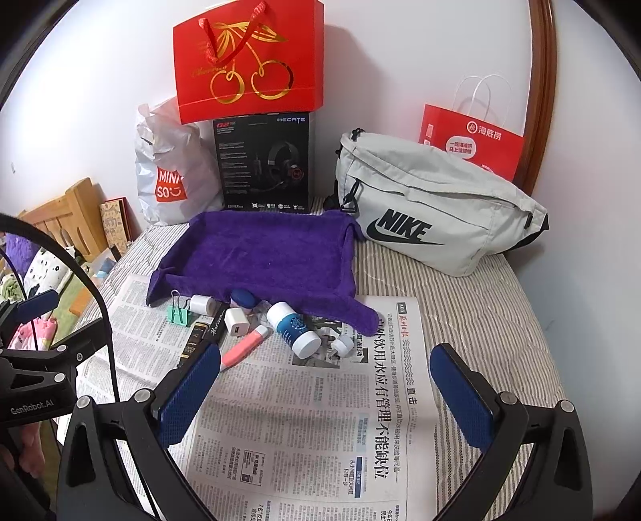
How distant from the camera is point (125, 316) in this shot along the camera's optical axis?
318mm

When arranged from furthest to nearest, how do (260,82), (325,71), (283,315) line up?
1. (325,71)
2. (260,82)
3. (283,315)

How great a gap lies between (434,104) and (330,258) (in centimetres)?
43.5

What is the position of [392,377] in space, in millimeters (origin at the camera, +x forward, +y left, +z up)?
(279, -81, -127)

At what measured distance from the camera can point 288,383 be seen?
272 mm

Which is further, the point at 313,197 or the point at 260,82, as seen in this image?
the point at 313,197

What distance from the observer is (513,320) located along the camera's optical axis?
34.0 centimetres

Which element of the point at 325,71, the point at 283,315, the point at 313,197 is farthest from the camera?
the point at 313,197

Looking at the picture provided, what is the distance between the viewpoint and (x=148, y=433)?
0.045m

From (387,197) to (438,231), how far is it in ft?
0.351

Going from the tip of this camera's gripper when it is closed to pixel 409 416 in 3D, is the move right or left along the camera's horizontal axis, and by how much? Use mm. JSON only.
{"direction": "right", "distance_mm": 93}

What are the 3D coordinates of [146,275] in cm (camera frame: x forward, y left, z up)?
(38.9, 35.3, -0.3)

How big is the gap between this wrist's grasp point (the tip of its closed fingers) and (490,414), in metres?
0.089

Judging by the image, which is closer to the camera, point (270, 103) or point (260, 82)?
point (260, 82)

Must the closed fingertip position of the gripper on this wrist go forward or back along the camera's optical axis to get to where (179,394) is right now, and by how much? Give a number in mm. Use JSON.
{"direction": "back", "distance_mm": 61}

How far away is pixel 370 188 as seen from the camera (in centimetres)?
41.6

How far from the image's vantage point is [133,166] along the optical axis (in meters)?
0.562

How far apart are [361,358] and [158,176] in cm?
54.9

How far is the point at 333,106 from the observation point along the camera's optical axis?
0.464 meters

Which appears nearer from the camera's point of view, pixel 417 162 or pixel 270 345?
pixel 270 345

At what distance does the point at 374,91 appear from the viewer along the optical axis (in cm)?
43.0

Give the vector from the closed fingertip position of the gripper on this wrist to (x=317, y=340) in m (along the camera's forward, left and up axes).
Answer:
(0.162, 0.012, -0.044)

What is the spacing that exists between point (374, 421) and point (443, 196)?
350mm

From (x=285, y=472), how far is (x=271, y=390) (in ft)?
0.332

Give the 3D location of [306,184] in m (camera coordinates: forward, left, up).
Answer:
(0.505, 0.044, 0.193)

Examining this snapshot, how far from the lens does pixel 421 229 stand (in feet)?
1.271

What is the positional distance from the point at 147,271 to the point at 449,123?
2.206ft
